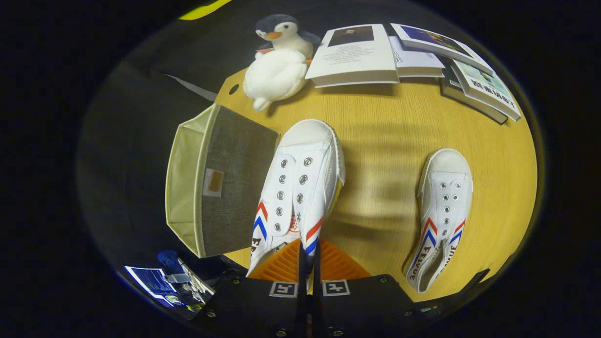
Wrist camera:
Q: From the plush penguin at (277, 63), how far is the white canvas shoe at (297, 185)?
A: As the crow flies, the plush penguin at (277, 63) to the white canvas shoe at (297, 185) is 30.4 cm.
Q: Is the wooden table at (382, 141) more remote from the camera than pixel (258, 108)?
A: no
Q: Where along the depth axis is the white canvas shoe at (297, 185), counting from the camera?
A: The depth of the white canvas shoe at (297, 185) is 13.7 cm.
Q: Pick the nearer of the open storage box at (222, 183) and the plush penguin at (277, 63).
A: Of the open storage box at (222, 183) and the plush penguin at (277, 63), nearest the camera position is the open storage box.
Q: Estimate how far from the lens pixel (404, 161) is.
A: In this image, the depth of pixel (404, 161) is roughly 21.8 cm.
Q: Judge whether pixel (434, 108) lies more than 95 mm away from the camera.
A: yes
